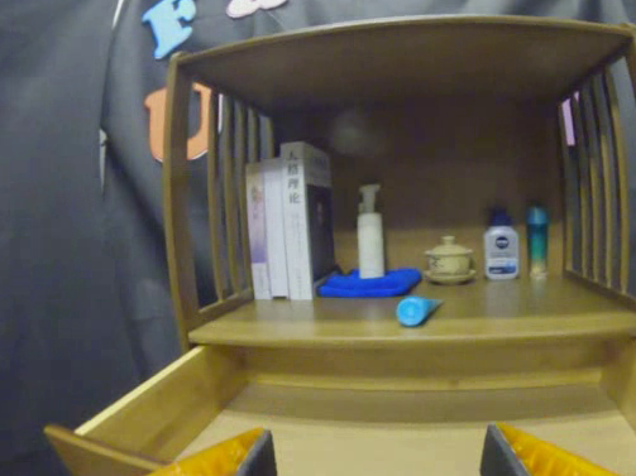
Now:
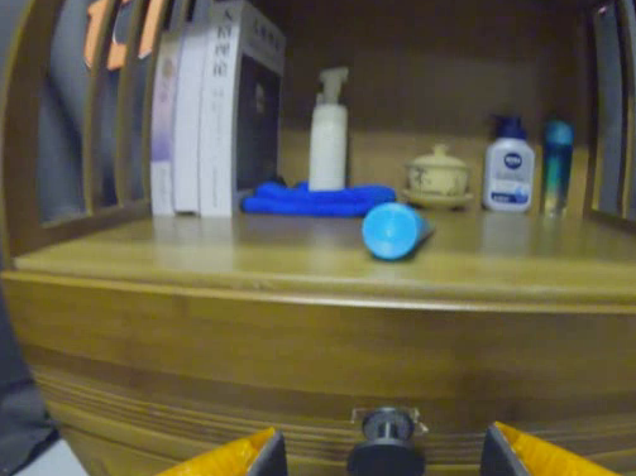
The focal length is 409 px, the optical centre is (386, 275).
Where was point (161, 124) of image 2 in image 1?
[256, 236]
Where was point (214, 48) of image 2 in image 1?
[287, 182]
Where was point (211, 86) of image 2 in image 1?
[290, 210]
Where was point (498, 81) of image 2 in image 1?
[491, 178]
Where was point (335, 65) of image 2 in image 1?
[370, 181]
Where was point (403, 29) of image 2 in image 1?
[414, 142]
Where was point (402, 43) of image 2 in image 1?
[415, 154]
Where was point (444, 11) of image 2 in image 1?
[444, 123]
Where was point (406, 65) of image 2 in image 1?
[420, 172]
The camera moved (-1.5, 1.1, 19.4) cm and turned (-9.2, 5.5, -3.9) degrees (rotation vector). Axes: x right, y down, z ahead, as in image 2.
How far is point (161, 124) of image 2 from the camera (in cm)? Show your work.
In image 1: (256, 236)
Lens distortion: too large to triangulate
Estimated depth ≈ 38.2 cm
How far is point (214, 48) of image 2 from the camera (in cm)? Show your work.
In image 1: (287, 182)
Lens distortion: too large to triangulate
Estimated depth ≈ 35.4 cm
